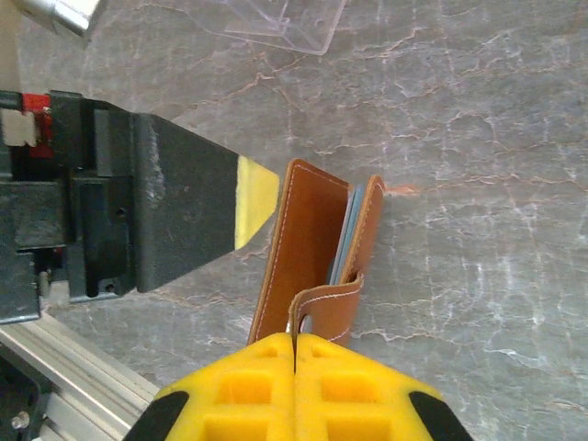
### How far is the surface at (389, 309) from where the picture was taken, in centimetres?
About 20.8 cm.

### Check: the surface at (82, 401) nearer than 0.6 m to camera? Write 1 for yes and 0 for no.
1

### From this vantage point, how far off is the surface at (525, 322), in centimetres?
About 18.2 cm.

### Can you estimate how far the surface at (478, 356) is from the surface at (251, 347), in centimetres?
About 15.8 cm.

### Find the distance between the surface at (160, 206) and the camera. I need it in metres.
About 0.117 m.

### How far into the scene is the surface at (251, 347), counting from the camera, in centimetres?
About 8.1 cm.

